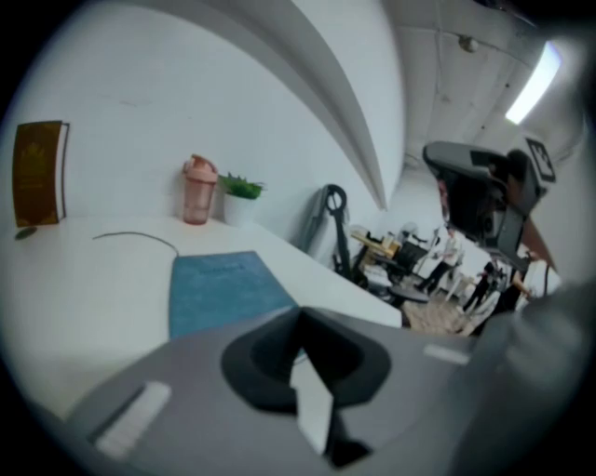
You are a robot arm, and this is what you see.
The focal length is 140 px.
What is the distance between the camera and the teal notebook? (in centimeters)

16.5 centimetres.

